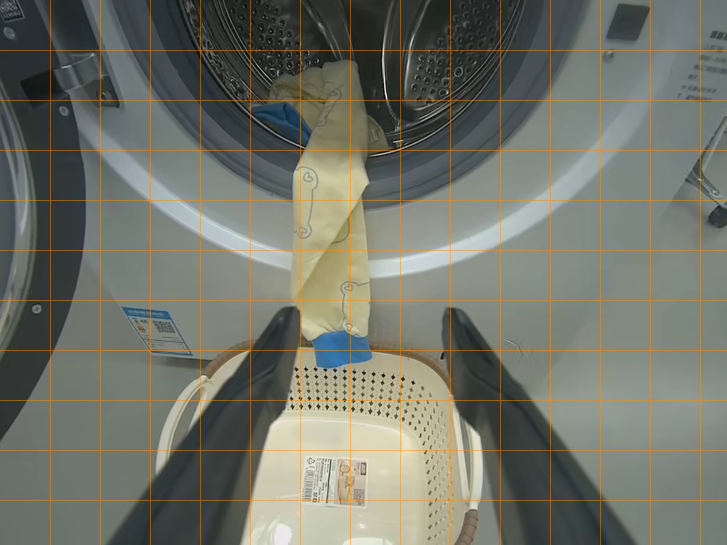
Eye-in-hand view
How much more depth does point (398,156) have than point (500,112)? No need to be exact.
approx. 3 inches
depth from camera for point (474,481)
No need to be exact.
approx. 12 inches
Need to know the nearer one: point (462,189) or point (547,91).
point (547,91)
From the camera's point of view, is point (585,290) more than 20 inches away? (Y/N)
N
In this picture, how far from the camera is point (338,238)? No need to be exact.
approx. 14 inches
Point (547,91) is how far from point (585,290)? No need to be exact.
approx. 9 inches
